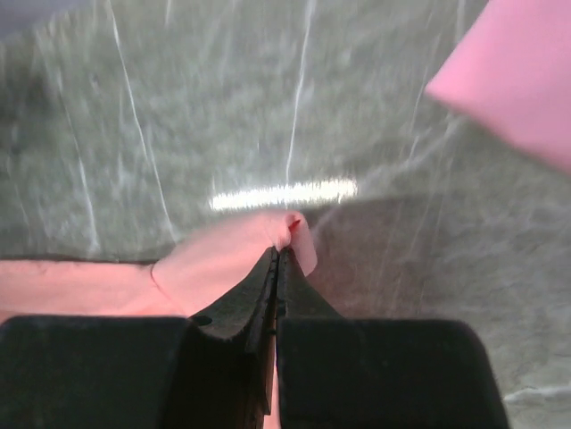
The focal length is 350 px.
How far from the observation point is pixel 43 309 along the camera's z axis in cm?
42.9

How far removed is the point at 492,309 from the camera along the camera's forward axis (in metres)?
0.243

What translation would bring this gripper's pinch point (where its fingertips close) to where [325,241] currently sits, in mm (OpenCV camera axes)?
(32, 5, 139)

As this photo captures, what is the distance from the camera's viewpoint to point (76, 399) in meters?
0.029

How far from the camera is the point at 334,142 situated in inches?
10.98

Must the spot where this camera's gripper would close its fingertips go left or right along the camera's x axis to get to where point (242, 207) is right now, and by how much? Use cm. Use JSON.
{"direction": "left", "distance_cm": 4.0}

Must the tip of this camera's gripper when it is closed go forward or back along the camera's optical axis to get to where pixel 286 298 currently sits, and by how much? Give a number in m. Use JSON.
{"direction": "back", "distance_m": 0.059}

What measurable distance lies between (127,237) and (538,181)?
374 millimetres

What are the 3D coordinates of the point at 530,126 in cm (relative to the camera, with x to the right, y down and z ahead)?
(14.6, -5.3, 21.3)

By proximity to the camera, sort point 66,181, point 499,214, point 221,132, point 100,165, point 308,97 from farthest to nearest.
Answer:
1. point 66,181
2. point 100,165
3. point 221,132
4. point 308,97
5. point 499,214

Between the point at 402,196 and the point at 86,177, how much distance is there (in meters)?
0.346

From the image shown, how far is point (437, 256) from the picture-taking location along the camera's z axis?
255 millimetres

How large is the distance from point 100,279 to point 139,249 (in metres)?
0.069

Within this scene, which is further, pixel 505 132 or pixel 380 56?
pixel 380 56

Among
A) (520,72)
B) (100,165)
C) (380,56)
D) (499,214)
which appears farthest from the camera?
(100,165)

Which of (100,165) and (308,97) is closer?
(308,97)

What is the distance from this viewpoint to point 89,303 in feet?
1.317

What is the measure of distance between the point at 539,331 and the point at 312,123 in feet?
0.718

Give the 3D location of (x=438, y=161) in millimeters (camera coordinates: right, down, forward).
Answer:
(104, -37, 250)

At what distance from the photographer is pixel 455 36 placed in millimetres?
239

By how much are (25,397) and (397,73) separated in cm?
27.4

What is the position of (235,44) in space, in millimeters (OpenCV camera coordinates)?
(-50, -148, 307)

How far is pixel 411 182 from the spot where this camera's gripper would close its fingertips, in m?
0.149

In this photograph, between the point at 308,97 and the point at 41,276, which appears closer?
the point at 308,97

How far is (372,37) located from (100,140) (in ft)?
0.989

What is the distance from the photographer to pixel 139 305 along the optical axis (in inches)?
14.60

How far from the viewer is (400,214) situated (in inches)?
10.36
